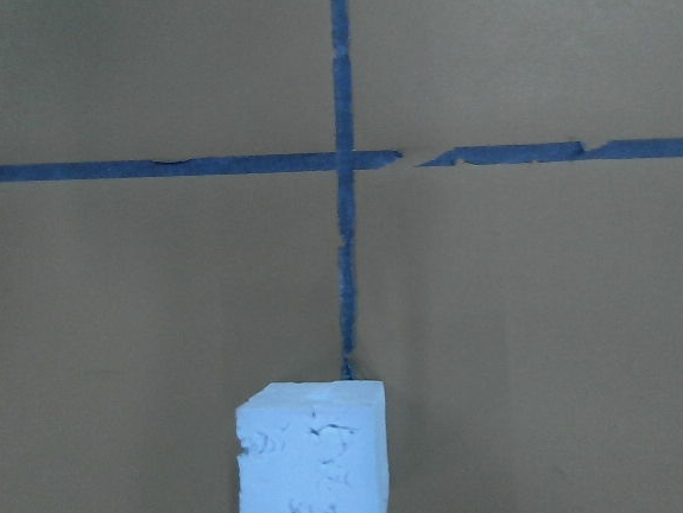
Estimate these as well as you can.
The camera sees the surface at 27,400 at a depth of 31.9 cm.
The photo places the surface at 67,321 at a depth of 31.8 cm.
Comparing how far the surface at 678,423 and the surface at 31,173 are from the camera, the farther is the surface at 31,173.
